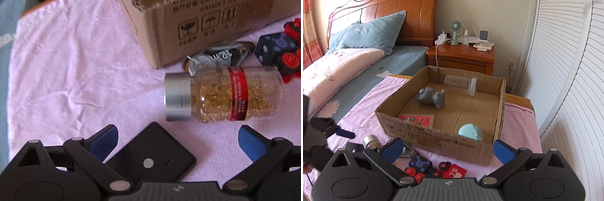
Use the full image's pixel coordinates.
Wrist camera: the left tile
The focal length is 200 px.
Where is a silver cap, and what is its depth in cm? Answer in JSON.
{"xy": [177, 97], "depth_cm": 14.0}
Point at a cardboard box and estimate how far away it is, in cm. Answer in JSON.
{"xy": [234, 15], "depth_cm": 18.9}
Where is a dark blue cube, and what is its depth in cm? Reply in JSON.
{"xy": [274, 47], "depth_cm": 18.1}
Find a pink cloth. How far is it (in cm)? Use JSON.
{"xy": [74, 61], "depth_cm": 21.4}
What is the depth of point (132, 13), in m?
0.17
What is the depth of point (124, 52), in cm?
21.8
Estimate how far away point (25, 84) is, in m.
0.20
